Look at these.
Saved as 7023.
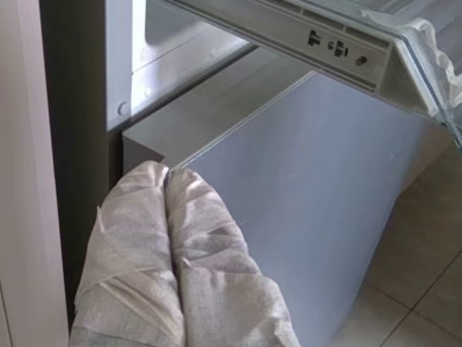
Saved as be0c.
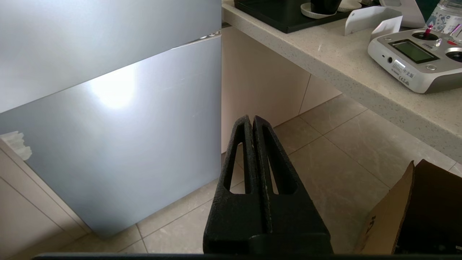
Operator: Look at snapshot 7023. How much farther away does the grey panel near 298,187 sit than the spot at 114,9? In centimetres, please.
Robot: 26.6 cm
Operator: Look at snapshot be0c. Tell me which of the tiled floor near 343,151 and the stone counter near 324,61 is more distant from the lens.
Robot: the tiled floor
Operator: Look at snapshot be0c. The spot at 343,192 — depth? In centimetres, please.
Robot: 122.0 cm
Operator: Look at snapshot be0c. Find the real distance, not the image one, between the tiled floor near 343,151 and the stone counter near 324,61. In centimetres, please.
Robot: 104.8 cm
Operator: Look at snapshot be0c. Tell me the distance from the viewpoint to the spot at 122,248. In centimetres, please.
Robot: 100.1 cm
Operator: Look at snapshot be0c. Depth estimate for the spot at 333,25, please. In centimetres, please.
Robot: 63.8 cm
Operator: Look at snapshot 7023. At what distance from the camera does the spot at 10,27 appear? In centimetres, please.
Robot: 39.9 cm
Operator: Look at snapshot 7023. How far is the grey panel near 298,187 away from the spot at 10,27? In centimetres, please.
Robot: 39.0 cm
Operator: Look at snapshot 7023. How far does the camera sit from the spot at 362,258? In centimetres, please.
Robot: 114.6 cm
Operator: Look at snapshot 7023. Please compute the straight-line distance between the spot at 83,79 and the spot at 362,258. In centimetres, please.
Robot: 76.6 cm
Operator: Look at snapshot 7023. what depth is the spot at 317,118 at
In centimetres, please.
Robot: 66.4 cm
